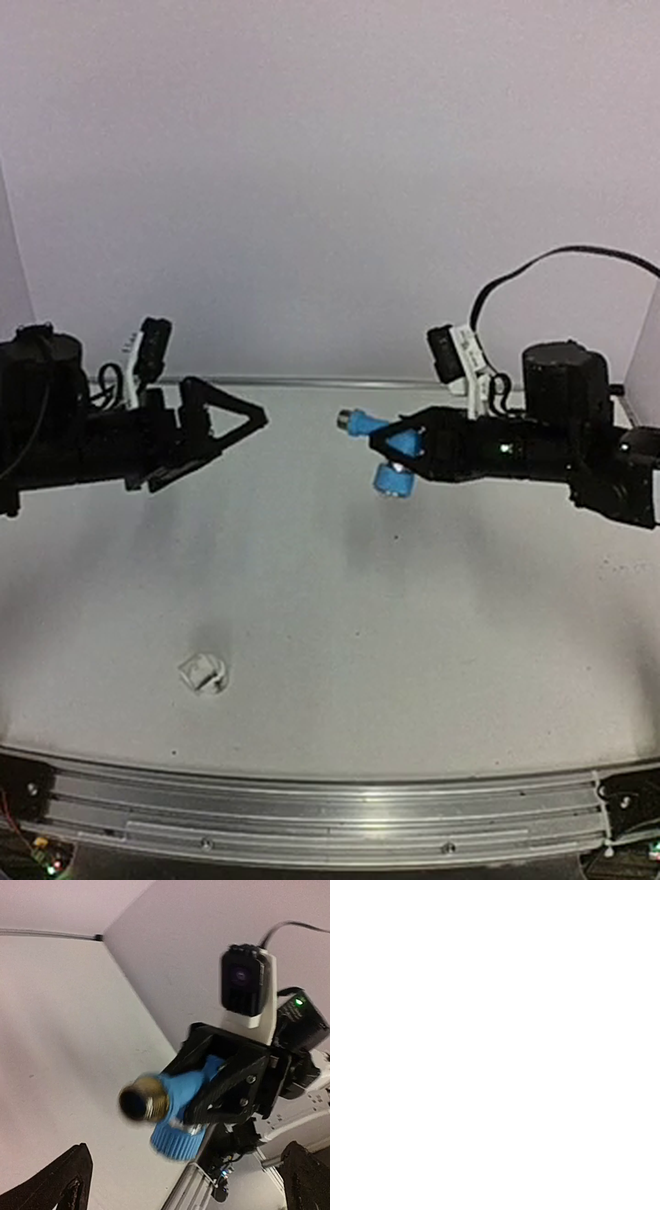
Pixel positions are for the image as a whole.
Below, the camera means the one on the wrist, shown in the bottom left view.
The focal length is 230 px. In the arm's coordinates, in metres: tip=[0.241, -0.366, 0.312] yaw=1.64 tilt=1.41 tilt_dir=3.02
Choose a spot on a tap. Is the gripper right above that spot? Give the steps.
Tap: pixel (181, 1089)
Where the gripper would land: (23, 1189)
Error right in the image ≈ 0.013 m
Error up in the image ≈ 0.057 m
Image right, in the arm's axes = (cos(yaw), sin(yaw)) = (cos(1.64), sin(1.64)) = (-0.069, 0.998)
Image up, in the arm's axes = (-sin(yaw), cos(yaw)) = (-0.998, -0.069)
Move = error right * image right + error up * image up = 0.013 * (-0.069, 0.998) + 0.057 * (-0.998, -0.069) = (-0.058, 0.009) m
Goal = tip + move = (0.241, -0.366) + (-0.058, 0.009) = (0.183, -0.357) m
Length of the move = sqrt((-0.058)^2 + 0.009^2) = 0.059 m
Lined up (within 0.02 m)? 0.059 >= 0.02, so no
